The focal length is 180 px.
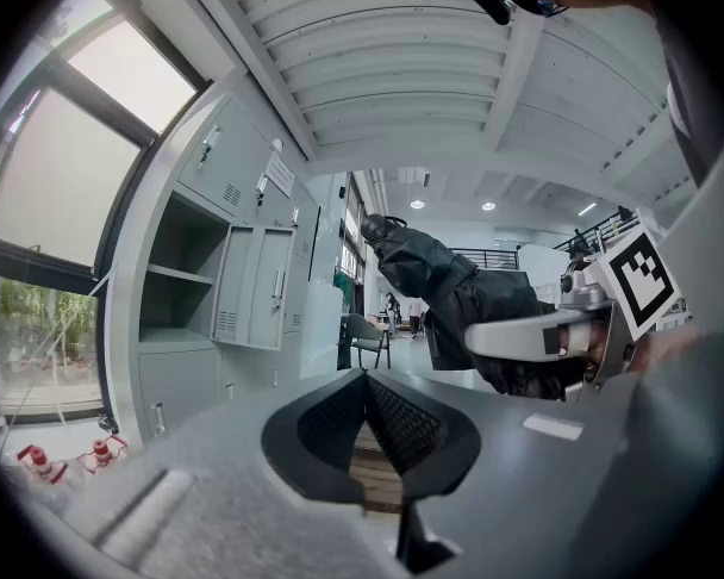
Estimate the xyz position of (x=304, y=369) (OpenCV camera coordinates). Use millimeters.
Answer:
(-375, 525, 1090)

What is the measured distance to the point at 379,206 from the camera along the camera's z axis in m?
5.86

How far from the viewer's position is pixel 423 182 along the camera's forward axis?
4.66 metres

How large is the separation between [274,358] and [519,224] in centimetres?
788.2

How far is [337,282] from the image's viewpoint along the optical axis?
2751mm

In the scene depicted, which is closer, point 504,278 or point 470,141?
point 504,278

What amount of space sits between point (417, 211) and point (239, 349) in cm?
645.4

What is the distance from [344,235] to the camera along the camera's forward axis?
4.08 meters

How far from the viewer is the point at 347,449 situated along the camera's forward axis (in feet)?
0.27

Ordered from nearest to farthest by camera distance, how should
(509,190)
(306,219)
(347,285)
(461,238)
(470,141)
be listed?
(306,219)
(470,141)
(347,285)
(509,190)
(461,238)

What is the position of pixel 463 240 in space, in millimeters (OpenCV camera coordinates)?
(3688, -1774, 5843)

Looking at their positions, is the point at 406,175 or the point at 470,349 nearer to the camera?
the point at 470,349

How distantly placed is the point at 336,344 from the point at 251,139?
1.52 meters

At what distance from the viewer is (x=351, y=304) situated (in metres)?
2.85

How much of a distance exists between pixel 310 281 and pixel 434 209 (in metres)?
5.84

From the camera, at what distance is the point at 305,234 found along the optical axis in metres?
1.07

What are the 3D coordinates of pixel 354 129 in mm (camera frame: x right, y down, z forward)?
(-84, -1685, 1497)

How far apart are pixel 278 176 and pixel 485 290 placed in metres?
0.99

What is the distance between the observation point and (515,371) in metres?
0.12

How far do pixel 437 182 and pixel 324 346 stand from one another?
536.8 cm

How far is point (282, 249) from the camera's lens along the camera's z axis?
58.9 cm

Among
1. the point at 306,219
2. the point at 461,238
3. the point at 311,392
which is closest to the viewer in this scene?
the point at 311,392

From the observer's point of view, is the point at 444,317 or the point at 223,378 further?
the point at 223,378
